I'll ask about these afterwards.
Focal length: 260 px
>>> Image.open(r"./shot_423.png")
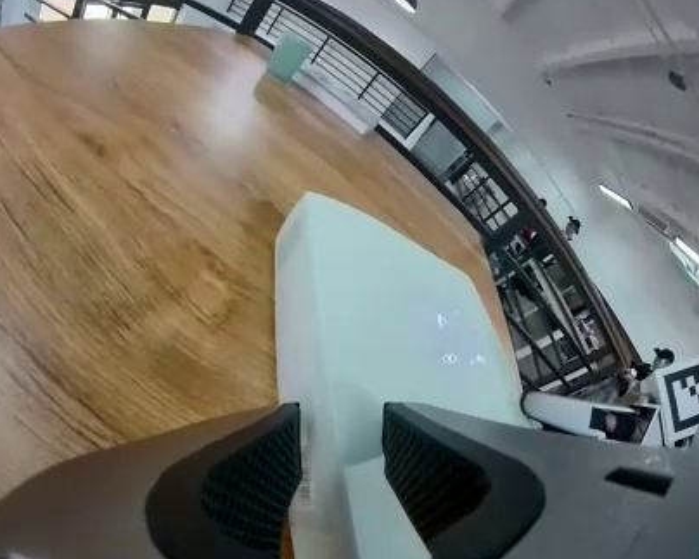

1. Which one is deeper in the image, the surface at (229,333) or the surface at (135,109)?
The surface at (135,109).
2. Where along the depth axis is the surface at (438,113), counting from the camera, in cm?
About 77.2 cm.
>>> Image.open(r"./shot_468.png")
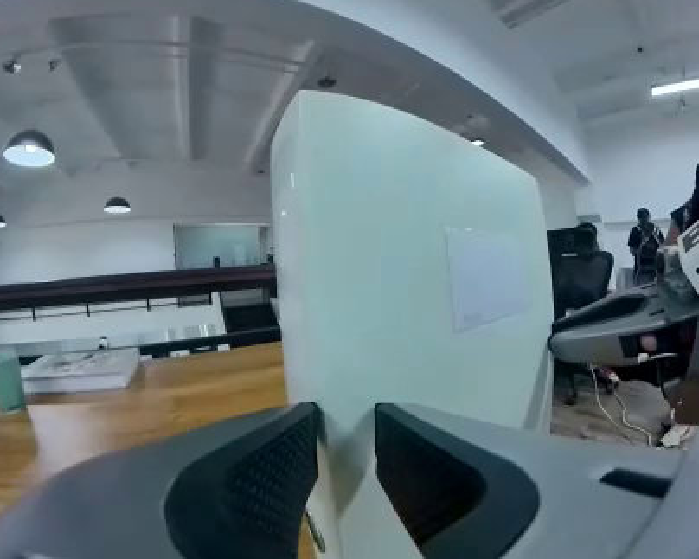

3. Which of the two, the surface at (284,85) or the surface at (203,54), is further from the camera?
The surface at (284,85).
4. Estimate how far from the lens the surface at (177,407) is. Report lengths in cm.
About 38.6 cm.
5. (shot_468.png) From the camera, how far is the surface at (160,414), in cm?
About 35.7 cm.
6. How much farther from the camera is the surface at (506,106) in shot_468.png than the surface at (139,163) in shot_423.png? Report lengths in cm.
146.8 cm.
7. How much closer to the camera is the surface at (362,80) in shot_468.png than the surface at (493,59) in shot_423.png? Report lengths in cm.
121.9 cm.
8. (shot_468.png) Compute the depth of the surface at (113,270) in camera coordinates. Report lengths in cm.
About 486.7 cm.
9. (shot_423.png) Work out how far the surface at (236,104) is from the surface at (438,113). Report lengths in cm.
About 72.4 cm.
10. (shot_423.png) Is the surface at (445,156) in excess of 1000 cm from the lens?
No.
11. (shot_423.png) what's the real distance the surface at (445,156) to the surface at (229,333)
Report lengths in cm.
About 802.3 cm.
